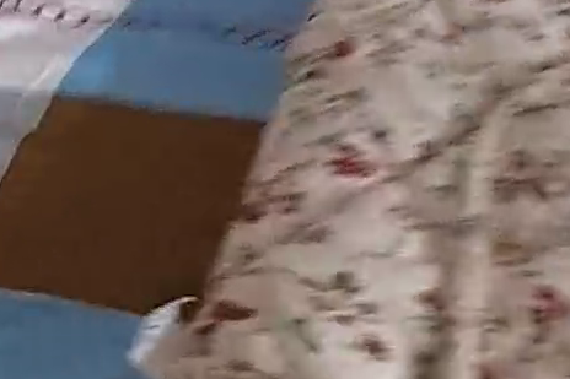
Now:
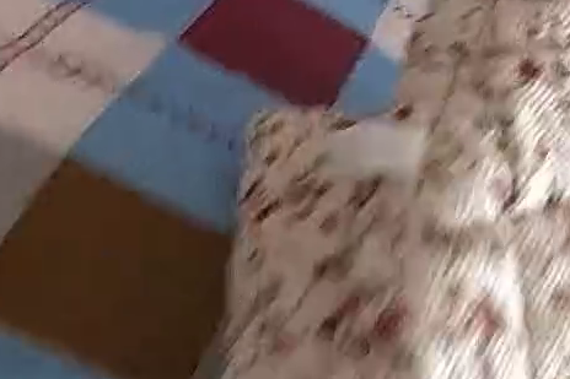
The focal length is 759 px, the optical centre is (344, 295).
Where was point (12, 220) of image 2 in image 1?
[2, 177]
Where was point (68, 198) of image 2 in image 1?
[61, 138]
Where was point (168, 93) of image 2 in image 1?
[170, 7]
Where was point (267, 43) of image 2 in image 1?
out of view
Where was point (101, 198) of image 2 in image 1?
[101, 127]
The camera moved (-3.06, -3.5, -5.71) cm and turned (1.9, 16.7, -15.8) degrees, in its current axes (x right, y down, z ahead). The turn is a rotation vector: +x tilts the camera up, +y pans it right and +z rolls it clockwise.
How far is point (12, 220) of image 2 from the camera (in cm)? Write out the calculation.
In image 1: (2, 177)
Lens distortion: too large to triangulate
Depth by eye ≈ 21.5 cm
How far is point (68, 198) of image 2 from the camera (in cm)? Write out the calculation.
In image 1: (61, 138)
Lens distortion: too large to triangulate
Depth by eye ≈ 22.9 cm
